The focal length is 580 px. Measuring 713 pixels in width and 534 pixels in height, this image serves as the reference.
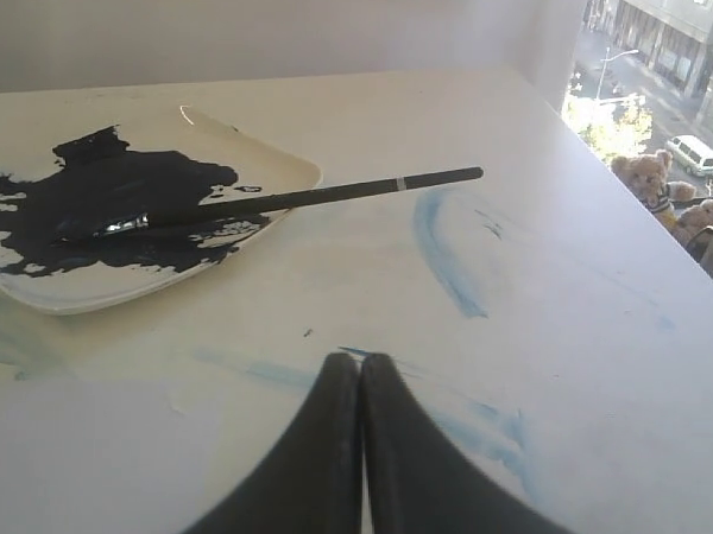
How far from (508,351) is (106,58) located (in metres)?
0.640

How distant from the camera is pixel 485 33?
71.5cm

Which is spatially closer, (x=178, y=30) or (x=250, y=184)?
(x=250, y=184)

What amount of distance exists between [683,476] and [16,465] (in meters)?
0.310

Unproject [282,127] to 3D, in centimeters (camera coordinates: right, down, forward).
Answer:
(-7.4, -14.0, 58.1)

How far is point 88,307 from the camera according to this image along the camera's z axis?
0.332 meters

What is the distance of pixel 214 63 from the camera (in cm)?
73.4

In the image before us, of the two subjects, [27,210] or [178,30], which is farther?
[178,30]

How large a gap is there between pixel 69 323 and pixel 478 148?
36.5cm

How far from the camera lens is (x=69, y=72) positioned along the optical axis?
73.8cm

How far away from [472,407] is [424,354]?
0.042 metres

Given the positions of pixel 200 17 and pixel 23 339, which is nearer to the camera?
pixel 23 339

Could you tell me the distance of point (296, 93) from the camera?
651 millimetres

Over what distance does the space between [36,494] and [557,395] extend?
0.838 feet

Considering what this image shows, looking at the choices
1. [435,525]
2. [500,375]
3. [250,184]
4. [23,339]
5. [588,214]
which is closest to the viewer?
[435,525]

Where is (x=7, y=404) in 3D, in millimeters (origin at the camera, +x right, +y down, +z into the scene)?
(-184, 72, 313)

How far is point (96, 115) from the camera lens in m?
0.616

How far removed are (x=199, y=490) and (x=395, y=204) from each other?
0.263 meters

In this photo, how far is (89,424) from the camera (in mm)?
301

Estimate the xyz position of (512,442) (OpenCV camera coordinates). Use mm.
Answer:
(75, 84, 288)

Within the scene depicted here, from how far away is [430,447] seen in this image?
83 mm

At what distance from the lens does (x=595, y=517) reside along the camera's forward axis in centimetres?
25.7

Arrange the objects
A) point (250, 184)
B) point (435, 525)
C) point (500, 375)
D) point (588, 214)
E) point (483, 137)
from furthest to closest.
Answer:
point (483, 137) → point (250, 184) → point (588, 214) → point (500, 375) → point (435, 525)
